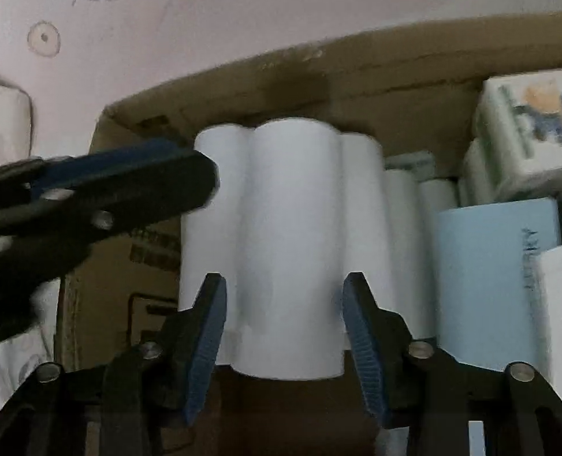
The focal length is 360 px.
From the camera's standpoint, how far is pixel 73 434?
2.42 inches

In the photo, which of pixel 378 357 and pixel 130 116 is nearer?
pixel 378 357

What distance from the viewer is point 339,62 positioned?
15.2 cm

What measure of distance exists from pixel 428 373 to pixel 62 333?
156 millimetres

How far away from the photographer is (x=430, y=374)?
2.70 inches

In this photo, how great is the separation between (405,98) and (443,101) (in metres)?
0.021

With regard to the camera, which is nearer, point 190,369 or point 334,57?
point 190,369

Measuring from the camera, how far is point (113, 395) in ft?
0.204

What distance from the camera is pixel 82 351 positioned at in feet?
0.493

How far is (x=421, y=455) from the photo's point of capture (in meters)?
0.049

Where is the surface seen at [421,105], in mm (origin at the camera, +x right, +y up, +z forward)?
(74, 62, 167)

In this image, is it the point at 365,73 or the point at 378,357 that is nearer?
the point at 378,357

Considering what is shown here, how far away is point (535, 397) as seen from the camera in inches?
2.22

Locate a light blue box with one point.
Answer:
[488,279]

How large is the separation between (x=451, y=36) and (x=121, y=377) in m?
0.171

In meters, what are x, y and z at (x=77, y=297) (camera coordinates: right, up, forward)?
(-0.101, -0.038, 0.155)

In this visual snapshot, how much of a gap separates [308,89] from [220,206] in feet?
0.242

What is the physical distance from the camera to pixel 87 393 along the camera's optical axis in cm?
6.7
